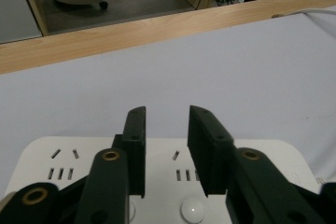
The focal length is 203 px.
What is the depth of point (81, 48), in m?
0.298
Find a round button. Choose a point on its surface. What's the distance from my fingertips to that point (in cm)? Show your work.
Where the fingertips would meet: pixel (163, 125), depth ~ 11.4 cm
Round button: pixel (192, 209), depth ~ 12.1 cm
Ahead = object depth - fingertip depth = 12.1 - 11.4 = 0.7 cm
Right of the fingertips ~ 1.8 cm
Down from the fingertips ~ 5.1 cm
Total distance = sqrt(ahead**2 + right**2 + down**2) = sqrt(0.7**2 + 1.8**2 + 5.1**2) = 5.5 cm
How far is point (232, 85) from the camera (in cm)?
23.4
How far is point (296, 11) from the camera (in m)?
0.353
